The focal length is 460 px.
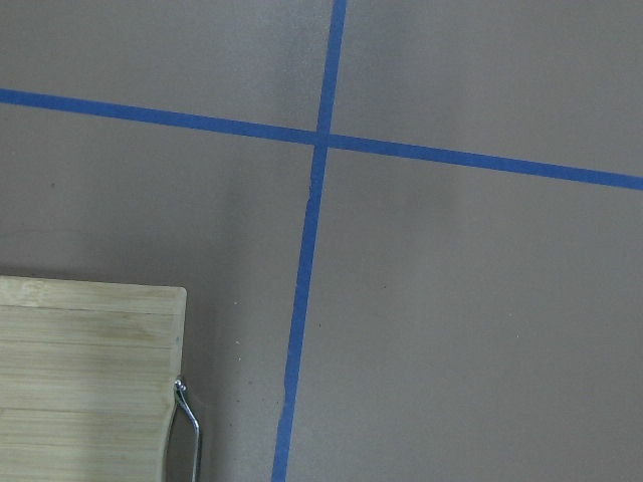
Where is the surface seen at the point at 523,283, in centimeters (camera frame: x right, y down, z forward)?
(15.8, 3.5, 36.2)

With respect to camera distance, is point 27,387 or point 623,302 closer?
point 27,387

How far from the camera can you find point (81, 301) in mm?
317

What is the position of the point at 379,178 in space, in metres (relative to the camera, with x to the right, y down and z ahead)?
(0.044, -0.047, 0.357)

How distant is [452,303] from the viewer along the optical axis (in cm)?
35.7

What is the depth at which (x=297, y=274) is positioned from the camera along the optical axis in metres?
0.35

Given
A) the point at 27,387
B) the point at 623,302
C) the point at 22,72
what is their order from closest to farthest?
the point at 27,387 < the point at 22,72 < the point at 623,302

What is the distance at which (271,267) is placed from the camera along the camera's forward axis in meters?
0.35

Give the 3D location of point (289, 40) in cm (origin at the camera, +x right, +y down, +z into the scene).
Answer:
(-2.5, -15.3, 35.6)

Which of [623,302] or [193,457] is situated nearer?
[193,457]

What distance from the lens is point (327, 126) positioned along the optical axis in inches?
13.98

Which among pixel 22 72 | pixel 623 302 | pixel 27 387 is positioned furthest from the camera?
pixel 623 302

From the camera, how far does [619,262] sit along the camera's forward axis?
370 millimetres

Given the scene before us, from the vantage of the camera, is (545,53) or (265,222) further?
(545,53)

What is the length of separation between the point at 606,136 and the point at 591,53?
6.9 cm

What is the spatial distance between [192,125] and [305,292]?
0.15 m

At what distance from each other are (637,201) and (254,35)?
33.2 centimetres

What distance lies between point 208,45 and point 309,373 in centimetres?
25.8

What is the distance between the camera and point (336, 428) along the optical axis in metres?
0.34

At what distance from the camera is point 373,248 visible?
353 mm

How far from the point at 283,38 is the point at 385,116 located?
3.87 inches

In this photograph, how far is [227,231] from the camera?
1.130 ft

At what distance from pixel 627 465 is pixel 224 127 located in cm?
40.9
